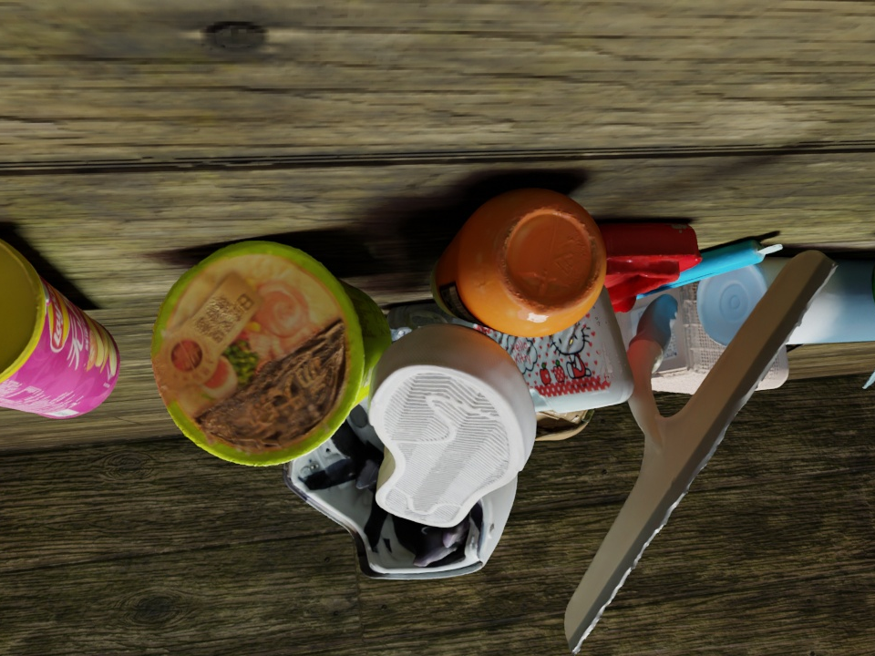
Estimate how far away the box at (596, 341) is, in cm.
53.1
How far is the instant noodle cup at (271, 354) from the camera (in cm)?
47.2
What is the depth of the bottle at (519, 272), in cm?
41.9
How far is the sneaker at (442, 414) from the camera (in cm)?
48.6
